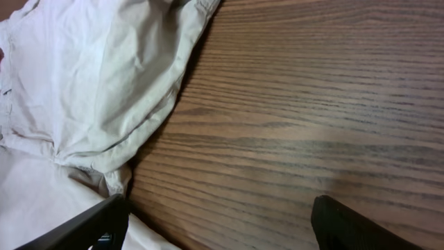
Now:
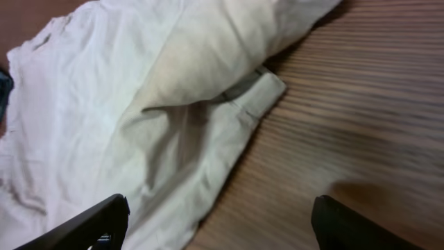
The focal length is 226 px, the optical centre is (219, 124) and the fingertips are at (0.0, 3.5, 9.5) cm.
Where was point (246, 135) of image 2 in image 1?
[203, 21]
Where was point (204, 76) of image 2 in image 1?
out of view
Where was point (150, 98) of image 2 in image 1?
out of view
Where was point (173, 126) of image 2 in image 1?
[153, 13]
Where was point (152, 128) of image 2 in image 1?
[139, 11]
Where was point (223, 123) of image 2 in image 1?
[188, 20]
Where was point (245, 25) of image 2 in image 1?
out of view
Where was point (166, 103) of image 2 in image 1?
out of view
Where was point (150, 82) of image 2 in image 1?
out of view
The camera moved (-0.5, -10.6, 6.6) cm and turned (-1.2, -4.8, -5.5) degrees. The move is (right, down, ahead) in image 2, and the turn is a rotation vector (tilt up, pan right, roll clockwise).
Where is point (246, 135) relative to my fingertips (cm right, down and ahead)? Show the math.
Match in image 1: (203, 21)
Lens distortion: small
With the camera's turn undone = (203, 21) rotated by (1.2, 4.8, 5.5) degrees = (232, 15)
Disparity in y = 15 − 135 = -120 px
Pixels from centre = 15 − 124 = -109 px
Depth = (focal length × move down − pixels from centre × move ahead) ÷ disparity = (226 × (-10.6) − (-109) × 6.6) ÷ (-120) = (-2395.6 − (-719.4)) ÷ (-120) = -1676.2 ÷ (-120) = 14.0 cm
Right of the camera = (x − centre x) × depth ÷ focal length = (246 − 219) × 14.0 ÷ 226 = 1.7 cm
Down from the camera = (y − centre y) × depth ÷ focal length = (135 − 124) × 14.0 ÷ 226 = 0.7 cm
Offset = (right, down, depth) − fingertips = (1.7, 0.7, 14.0) − (0.0, 3.5, 9.5) = (1.7, -2.8, 4.5) cm
Between the fingers? no
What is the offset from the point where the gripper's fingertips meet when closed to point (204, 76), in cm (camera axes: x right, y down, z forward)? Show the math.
Match in image 1: out of view, so can't triangulate
Estimated depth ≈ 11.4 cm
Right of the camera = (x − centre x) × depth ÷ focal length = (204 − 219) × 11.4 ÷ 226 = -0.8 cm
Down from the camera = (y − centre y) × depth ÷ focal length = (76 − 124) × 11.4 ÷ 226 = -2.4 cm
Offset = (right, down, depth) − fingertips = (-0.8, -2.4, 11.4) − (0.0, 3.5, 9.5) = (-0.8, -5.9, 1.9) cm
Between the fingers? no
